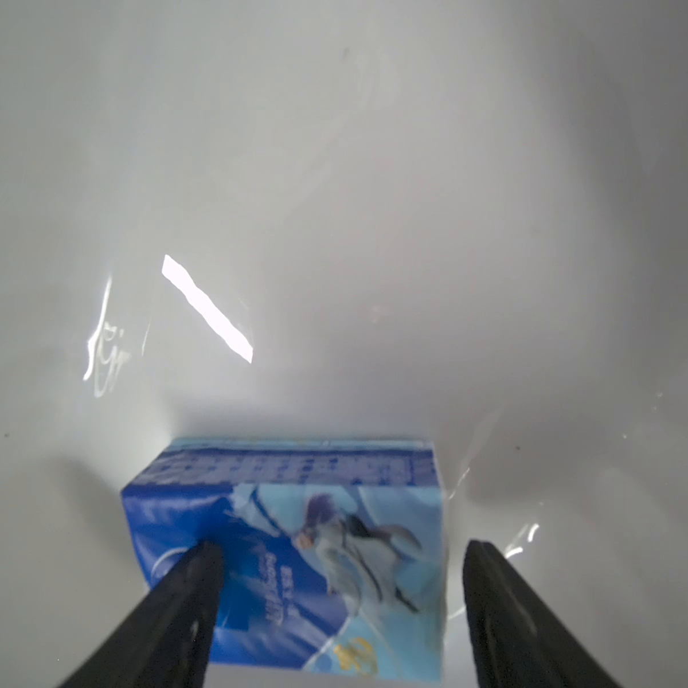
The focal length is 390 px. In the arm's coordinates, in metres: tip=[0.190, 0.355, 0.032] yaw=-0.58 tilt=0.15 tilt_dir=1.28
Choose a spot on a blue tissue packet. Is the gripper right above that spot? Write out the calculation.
Blue tissue packet: at (313, 495)
Spot straight below the gripper: (345, 564)
Error right in the image ~ -0.007 m
Error up in the image ~ 0.020 m
Image right, in the arm's axes = (cos(yaw), sin(yaw)) = (cos(-0.58), sin(-0.58)) = (0.836, -0.548)
Image up, in the arm's axes = (-sin(yaw), cos(yaw)) = (0.548, 0.836)
Move = error right * image right + error up * image up = -0.007 * (0.836, -0.548) + 0.020 * (0.548, 0.836) = (0.005, 0.021) m
New position = tip + move = (0.190, 0.355) + (0.005, 0.021) = (0.195, 0.376) m
Distance to move = sqrt(0.005**2 + 0.021**2) = 0.022 m
Lined up (within 0.02 m)? 0.022 >= 0.02, so no
